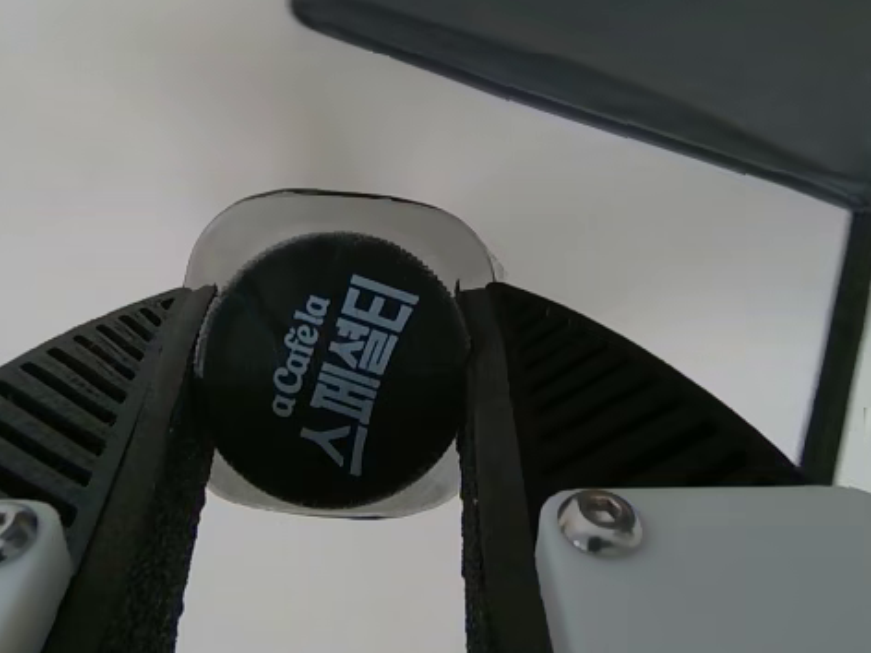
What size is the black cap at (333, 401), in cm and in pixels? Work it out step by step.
True size ~ 3.7 cm
Endpoints: (333, 233), (333, 508)
Size in the image = 508 - 233 = 275 px
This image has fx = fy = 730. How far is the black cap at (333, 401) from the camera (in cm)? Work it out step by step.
Depth = focal length * true size / size in the image = 730 * 3.7 / 275 = 9.8 cm
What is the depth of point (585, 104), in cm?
32.7
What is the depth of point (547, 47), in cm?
29.4
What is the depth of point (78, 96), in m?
0.318
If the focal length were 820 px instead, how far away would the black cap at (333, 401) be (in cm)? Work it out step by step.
Depth = focal length * true size / size in the image = 820 * 3.7 / 275 = 11.0 cm
